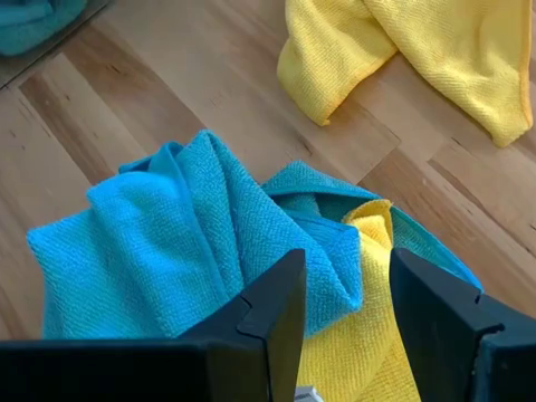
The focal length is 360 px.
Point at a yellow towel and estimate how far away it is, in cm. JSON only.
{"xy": [461, 38], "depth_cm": 24.1}
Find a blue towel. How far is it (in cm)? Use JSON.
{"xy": [183, 229], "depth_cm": 16.9}
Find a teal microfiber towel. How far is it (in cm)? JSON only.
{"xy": [2, 27], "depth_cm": 26.1}
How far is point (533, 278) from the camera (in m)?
0.208
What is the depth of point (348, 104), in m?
0.250
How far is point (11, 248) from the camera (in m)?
0.250
